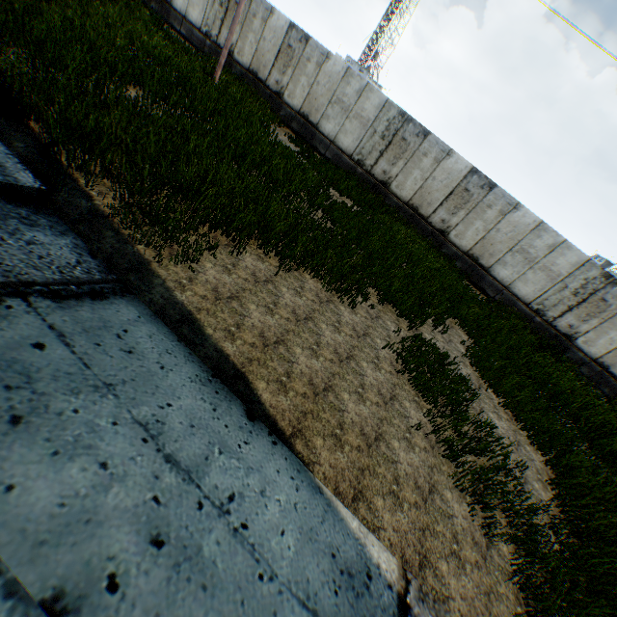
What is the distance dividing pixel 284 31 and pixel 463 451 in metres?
19.0

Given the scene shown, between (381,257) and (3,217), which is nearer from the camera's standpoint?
(3,217)

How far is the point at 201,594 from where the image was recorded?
75.8 inches

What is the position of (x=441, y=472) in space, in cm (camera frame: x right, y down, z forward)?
(201, 249, 468)

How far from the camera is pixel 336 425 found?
418 cm

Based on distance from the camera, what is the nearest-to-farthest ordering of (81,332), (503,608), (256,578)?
(256,578) < (81,332) < (503,608)

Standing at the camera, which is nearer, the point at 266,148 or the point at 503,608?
the point at 503,608

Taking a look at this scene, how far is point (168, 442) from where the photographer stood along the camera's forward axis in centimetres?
258

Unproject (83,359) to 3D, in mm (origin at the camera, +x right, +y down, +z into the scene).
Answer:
(-1927, 433, 2641)

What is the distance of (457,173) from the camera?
13781mm

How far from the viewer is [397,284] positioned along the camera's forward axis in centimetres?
790

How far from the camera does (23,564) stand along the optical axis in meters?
1.53

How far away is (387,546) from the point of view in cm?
339

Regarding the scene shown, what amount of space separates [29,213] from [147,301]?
1.67m

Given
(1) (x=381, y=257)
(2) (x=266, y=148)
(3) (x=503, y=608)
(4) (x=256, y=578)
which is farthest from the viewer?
(2) (x=266, y=148)

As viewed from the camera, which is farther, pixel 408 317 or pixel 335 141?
pixel 335 141

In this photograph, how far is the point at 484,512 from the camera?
4500 millimetres

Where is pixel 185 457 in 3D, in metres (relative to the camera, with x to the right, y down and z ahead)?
(-1.03, 1.24, 2.58)

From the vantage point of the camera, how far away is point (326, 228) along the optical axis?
8.57 meters

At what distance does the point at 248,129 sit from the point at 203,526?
1180 centimetres

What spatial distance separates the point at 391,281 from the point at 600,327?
11725mm

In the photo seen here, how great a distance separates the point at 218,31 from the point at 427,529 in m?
22.3

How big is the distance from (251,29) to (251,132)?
9.71 m
